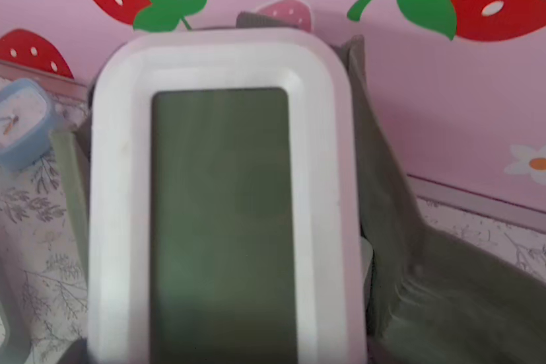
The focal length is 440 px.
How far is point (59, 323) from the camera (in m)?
0.426
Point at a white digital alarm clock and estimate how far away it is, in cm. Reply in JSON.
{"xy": [202, 180], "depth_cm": 8.2}
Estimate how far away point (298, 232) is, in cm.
7.9
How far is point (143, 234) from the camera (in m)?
0.080
